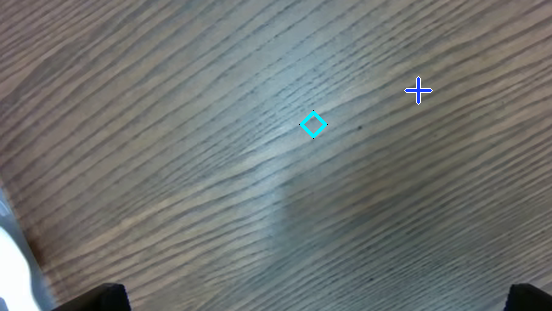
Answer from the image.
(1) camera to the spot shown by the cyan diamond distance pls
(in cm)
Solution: 25.1
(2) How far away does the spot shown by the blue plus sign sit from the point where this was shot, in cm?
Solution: 23.9
